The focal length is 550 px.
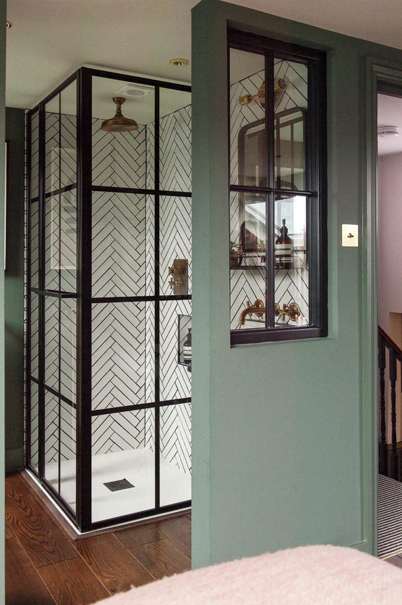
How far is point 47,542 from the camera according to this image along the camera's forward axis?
110 inches

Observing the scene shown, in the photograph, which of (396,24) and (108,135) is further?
(108,135)

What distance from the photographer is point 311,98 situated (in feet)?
8.11

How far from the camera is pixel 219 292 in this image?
213 cm

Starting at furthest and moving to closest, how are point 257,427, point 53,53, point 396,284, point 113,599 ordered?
point 396,284 > point 53,53 > point 257,427 > point 113,599

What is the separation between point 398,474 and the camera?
426 cm

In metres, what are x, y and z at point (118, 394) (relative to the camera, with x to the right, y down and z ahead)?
(-0.56, 0.62, 3.66)

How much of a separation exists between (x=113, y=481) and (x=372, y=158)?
2.35m

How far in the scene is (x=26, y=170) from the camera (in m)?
3.77

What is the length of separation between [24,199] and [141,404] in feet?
5.60

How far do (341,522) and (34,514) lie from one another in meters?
1.72

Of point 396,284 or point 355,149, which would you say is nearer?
point 355,149

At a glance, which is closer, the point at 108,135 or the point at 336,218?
the point at 336,218

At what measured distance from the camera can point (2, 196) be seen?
74.5 inches

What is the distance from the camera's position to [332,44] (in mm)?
2408

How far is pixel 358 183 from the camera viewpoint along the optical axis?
252 cm

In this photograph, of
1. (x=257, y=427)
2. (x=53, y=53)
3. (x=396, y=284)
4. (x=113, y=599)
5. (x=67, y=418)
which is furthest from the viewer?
(x=396, y=284)

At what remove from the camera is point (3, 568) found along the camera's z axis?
6.08 feet

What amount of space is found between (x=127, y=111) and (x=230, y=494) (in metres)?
2.16

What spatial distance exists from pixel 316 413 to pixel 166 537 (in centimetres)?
113

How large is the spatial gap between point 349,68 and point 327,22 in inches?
9.5

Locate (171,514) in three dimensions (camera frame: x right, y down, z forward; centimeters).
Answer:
(-17, 123, 317)

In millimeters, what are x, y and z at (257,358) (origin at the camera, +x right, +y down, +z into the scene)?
(228, 226, 2225)
